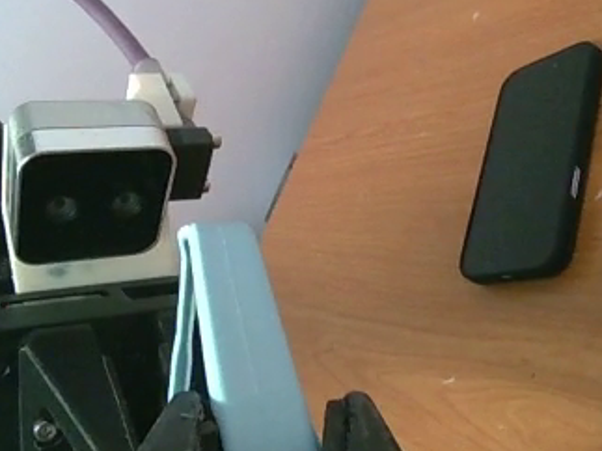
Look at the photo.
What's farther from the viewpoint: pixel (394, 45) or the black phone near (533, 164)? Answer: pixel (394, 45)
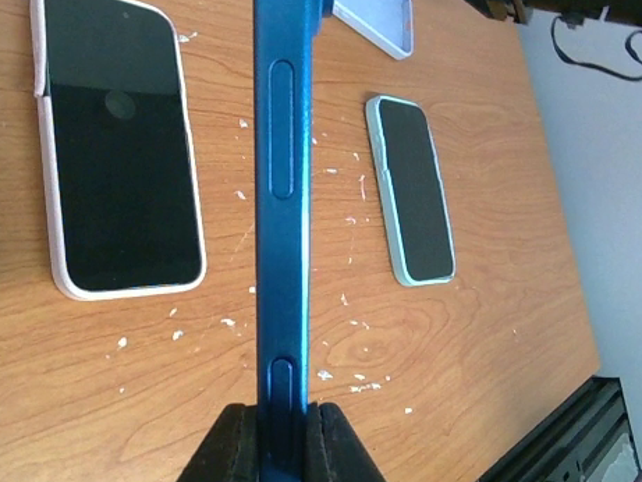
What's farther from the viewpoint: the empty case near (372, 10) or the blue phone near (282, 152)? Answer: the empty case
